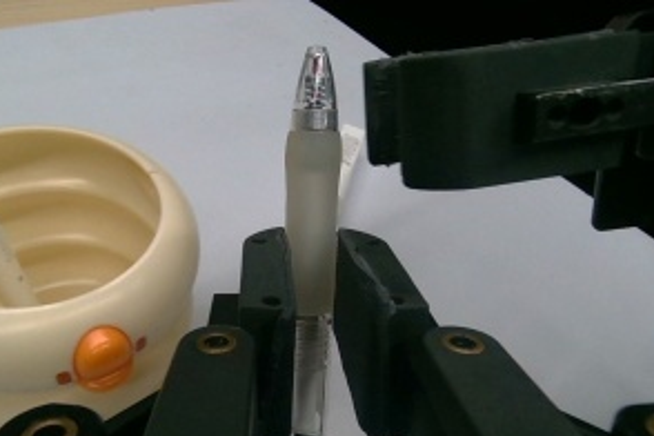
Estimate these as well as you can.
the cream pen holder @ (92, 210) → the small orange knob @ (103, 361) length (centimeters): 8.5
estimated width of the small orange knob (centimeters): 1.5
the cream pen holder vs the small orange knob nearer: small orange knob
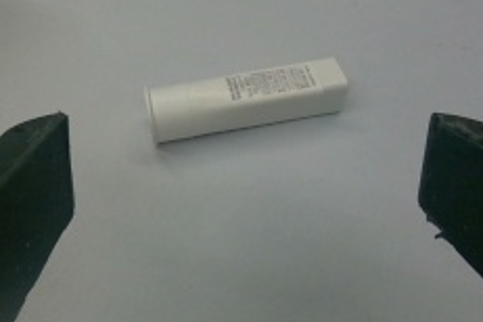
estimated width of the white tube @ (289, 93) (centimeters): 2.3
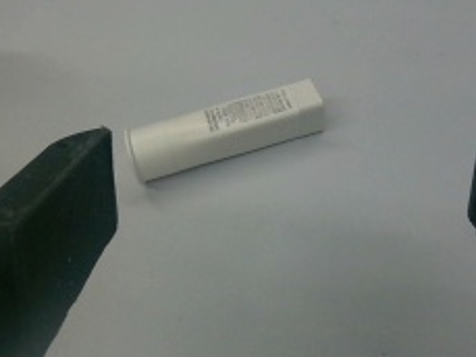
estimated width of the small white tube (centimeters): 2.3
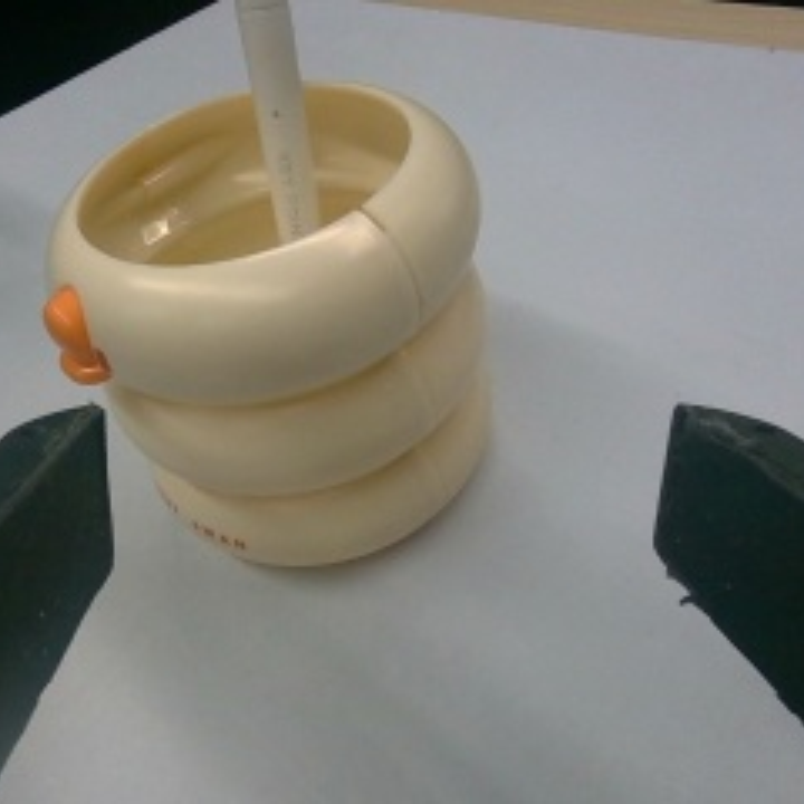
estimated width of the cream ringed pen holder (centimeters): 9.7
